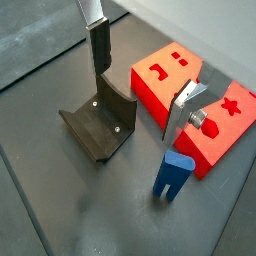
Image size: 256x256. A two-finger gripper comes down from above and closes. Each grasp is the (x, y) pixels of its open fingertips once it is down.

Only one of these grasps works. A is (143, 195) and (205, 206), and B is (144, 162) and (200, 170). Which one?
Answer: B

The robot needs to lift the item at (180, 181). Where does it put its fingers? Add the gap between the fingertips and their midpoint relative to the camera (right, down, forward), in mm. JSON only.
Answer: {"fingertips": [[172, 148], [174, 201]], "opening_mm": 61, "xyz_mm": [71, 49, 227]}

